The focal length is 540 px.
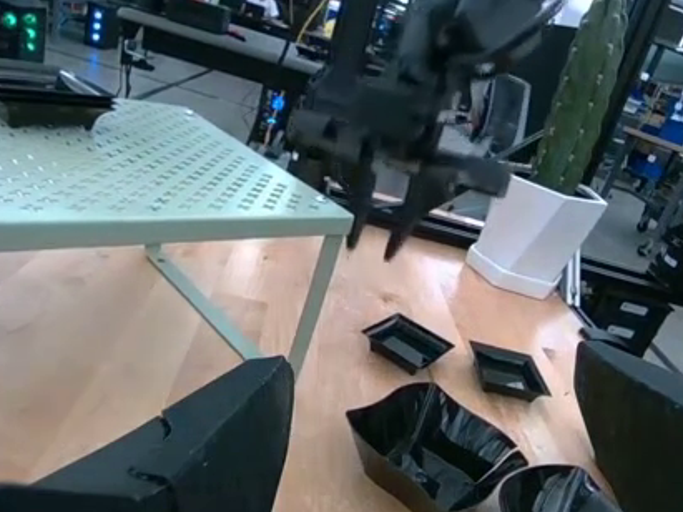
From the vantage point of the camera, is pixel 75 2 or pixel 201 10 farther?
pixel 75 2

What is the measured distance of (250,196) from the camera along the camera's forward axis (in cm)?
30.9

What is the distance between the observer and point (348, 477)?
1.053 ft

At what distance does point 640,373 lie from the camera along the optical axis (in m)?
0.08

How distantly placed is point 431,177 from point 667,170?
3.77 m

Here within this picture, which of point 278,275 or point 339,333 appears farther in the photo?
point 278,275

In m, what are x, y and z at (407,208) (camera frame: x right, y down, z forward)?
(0.055, -0.038, 0.434)

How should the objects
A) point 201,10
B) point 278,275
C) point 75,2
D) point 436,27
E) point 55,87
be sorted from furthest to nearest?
point 75,2 → point 201,10 → point 278,275 → point 436,27 → point 55,87

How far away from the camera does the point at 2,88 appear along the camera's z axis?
293mm

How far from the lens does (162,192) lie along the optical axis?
0.28 metres

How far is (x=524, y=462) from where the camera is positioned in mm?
328

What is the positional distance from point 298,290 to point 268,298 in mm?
39

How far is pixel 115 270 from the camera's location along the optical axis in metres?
0.47

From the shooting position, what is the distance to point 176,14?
44.97 inches

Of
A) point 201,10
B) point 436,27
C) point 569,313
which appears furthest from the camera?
point 201,10

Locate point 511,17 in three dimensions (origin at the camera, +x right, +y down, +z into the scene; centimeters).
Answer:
(11.2, -15.6, 34.8)

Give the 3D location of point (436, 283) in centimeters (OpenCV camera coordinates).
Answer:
(11.4, 3.3, 63.9)

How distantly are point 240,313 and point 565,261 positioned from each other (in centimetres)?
43.4

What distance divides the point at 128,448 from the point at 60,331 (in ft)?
1.17

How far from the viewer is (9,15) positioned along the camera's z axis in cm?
371.3

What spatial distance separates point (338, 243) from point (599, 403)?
0.25m

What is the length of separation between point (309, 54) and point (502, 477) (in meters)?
1.04

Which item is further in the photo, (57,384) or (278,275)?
(278,275)
